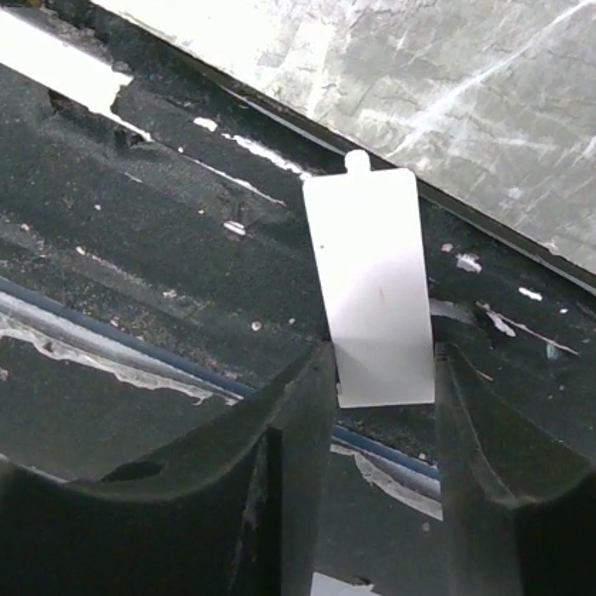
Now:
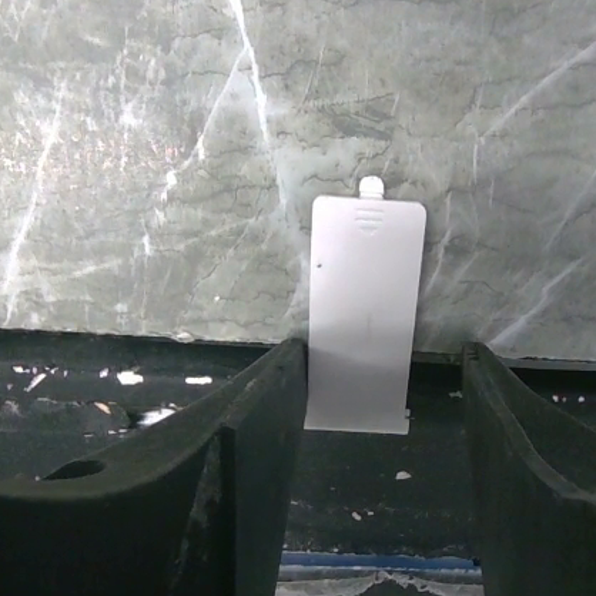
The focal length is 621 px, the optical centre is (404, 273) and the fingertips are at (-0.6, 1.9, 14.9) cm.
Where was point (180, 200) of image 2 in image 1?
out of view
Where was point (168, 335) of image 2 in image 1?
[535, 239]
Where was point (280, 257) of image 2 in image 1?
out of view
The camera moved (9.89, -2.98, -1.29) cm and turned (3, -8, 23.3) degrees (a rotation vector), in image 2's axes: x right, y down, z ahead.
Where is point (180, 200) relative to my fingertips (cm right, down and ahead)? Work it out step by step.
In image 1: out of view, so can't triangulate
Estimated depth ≈ 13.0 cm
Right of the camera = (x - centre x) · depth / focal length = (180 - 404) · 13.0 / 621 = -4.7 cm
Down from the camera = (y - centre y) · depth / focal length = (200 - 273) · 13.0 / 621 = -1.5 cm
Offset = (right, down, depth) - fingertips = (-4.7, -1.5, 13.0) - (-0.6, 1.9, 14.9) = (-4.1, -3.4, -1.9) cm
Would the fingertips close on that exact spot? no
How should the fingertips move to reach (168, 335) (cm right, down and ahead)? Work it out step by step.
In image 1: (535, 239)
Lens distortion: small
With the camera's turn undone = (535, 239) rotated by (-3, 8, -23.3) degrees = (607, 202)
Parallax in x = 607 - 168 = 439 px
Pixels from centre = 607 - 404 = 203 px
Depth = (focal length · move right - pixels from centre · move ahead) / parallax = (621 · 9.89 - 203 · (-1.29)) / 439 = (6141.69 - (-261.87)) / 439 = 6403.56 / 439 = 14.6 cm
Right of the camera = (x - centre x) · depth / focal length = (168 - 404) · 14.6 / 621 = -5.5 cm
Down from the camera = (y - centre y) · depth / focal length = (335 - 273) · 14.6 / 621 = 1.5 cm
Offset = (right, down, depth) - fingertips = (-5.5, 1.5, 14.6) - (-0.6, 1.9, 14.9) = (-4.9, -0.4, -0.3) cm
Would the fingertips close on that exact spot? maybe
